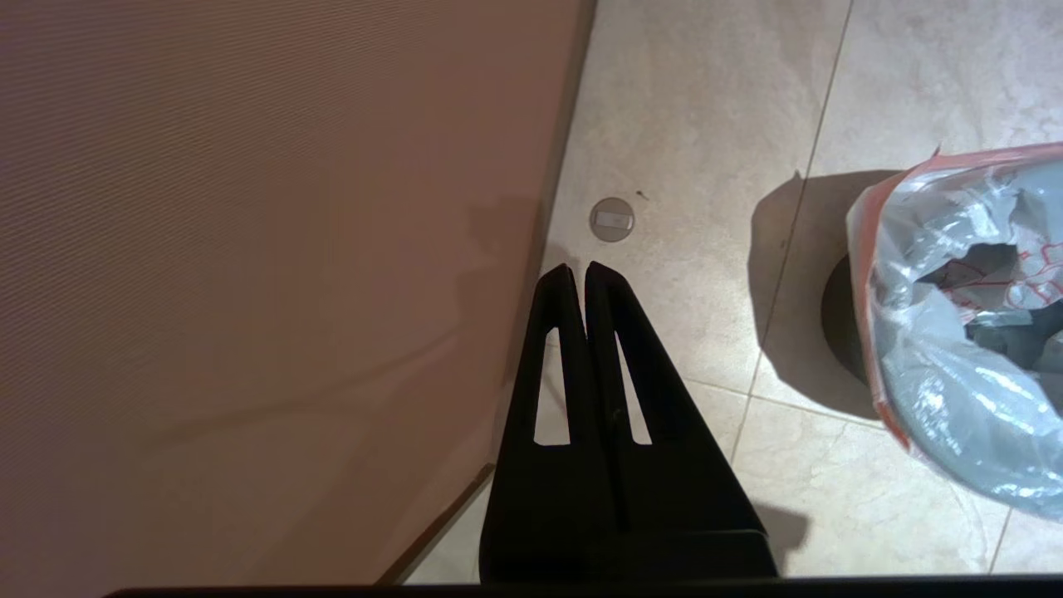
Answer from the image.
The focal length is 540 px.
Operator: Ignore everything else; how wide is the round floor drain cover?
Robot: about 58 mm
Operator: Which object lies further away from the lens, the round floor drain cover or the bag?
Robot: the round floor drain cover
